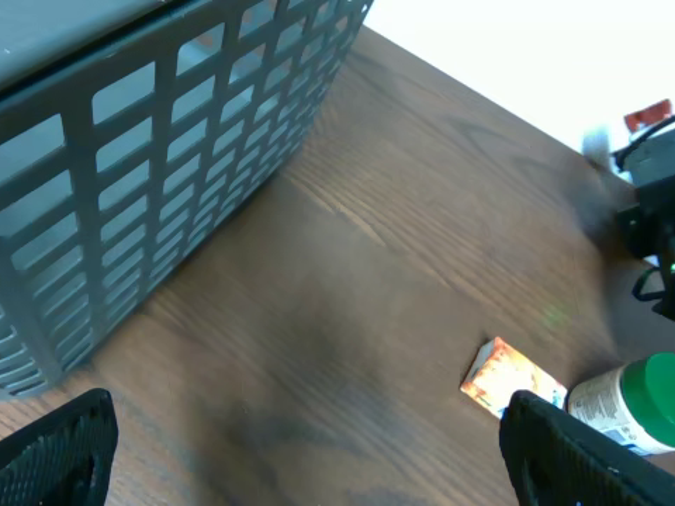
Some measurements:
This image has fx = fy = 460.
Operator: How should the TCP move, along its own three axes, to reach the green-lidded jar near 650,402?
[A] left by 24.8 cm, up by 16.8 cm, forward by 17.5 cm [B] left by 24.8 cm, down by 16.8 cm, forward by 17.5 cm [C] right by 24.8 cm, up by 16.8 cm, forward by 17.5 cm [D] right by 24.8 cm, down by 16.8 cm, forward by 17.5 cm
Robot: D
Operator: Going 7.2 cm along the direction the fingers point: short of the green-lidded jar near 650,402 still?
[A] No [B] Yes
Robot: B
